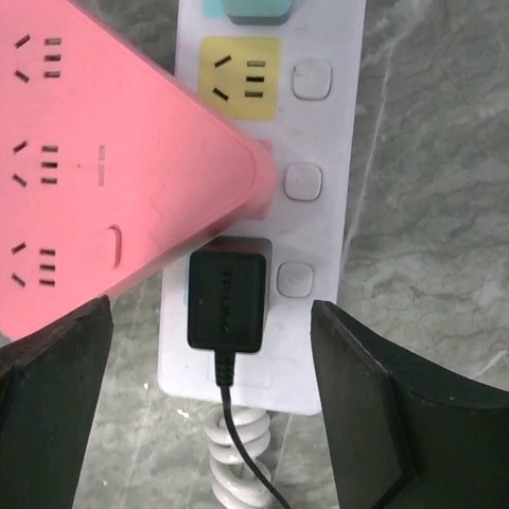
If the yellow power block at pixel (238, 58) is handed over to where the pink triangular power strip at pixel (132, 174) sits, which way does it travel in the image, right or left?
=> Left
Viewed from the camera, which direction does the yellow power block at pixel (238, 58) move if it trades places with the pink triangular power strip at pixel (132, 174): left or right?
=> Left
